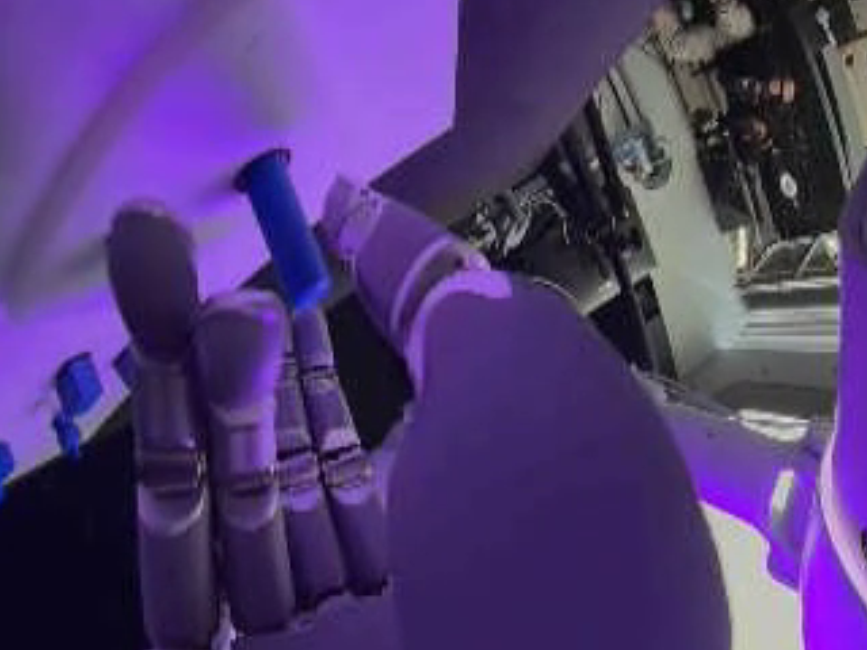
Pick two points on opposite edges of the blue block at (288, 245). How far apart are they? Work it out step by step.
Actual size: about 4.5 cm
Edges: (259, 157), (308, 303)
Size in pixels = sqrt((308 - 259)^2 + (303 - 157)^2) = 154 px
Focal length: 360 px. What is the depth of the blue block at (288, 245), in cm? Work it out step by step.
Distance = focal length * actual size / size in pixels = 360 * 4.5 / 154 = 10.5 cm
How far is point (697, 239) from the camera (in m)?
2.380
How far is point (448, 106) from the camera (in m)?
0.179
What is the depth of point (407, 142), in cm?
19.1
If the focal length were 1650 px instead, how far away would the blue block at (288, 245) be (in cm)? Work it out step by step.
Distance = focal length * actual size / size in pixels = 1650 * 4.5 / 154 = 48.2 cm
